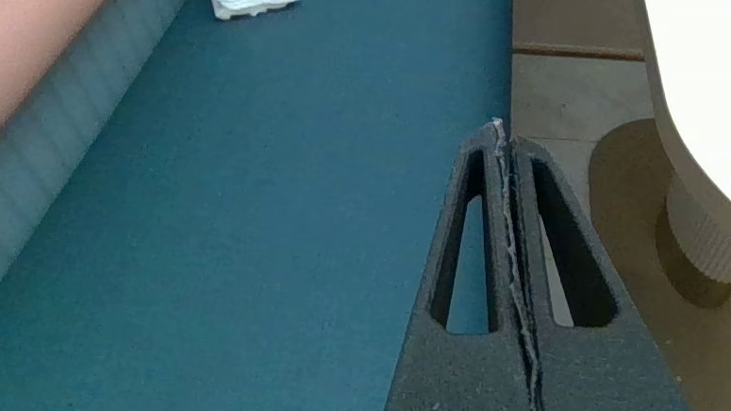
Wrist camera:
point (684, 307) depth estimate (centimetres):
115.6
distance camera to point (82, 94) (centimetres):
88.1
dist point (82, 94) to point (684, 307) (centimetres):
110.6
